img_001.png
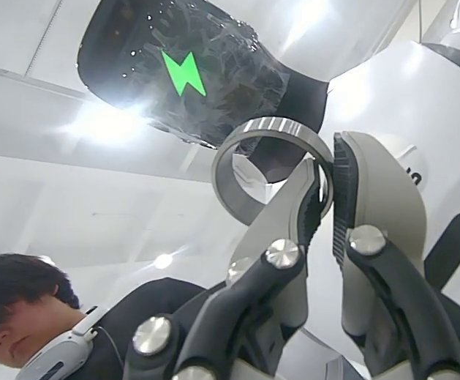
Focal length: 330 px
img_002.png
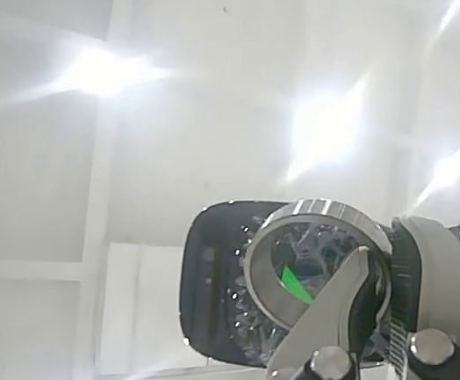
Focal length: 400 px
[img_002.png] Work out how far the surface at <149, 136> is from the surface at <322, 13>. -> 151.4 cm
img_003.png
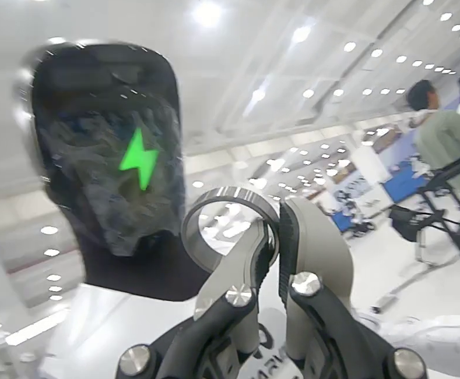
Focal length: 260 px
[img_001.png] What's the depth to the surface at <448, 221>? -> 21.2 cm
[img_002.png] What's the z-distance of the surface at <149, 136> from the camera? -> 294.3 cm
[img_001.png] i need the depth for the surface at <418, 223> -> 8.8 cm
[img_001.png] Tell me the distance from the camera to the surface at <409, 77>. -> 25.7 cm
